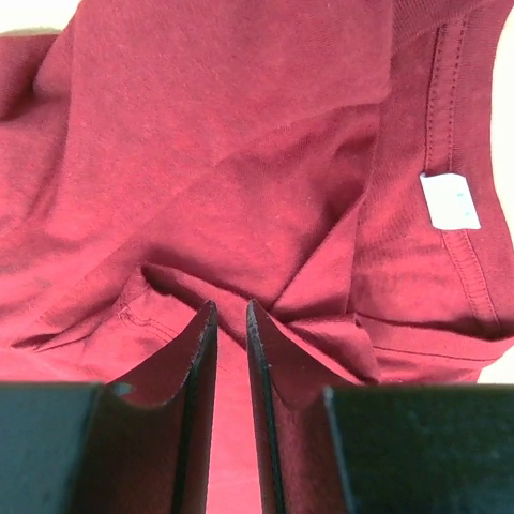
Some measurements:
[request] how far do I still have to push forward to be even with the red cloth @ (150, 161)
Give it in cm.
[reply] About 4.5 centimetres
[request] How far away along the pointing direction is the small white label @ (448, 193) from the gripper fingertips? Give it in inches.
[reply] About 2.0 inches
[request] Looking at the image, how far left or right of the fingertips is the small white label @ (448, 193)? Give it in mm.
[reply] Right: 90 millimetres
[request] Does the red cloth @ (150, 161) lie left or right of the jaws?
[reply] Left
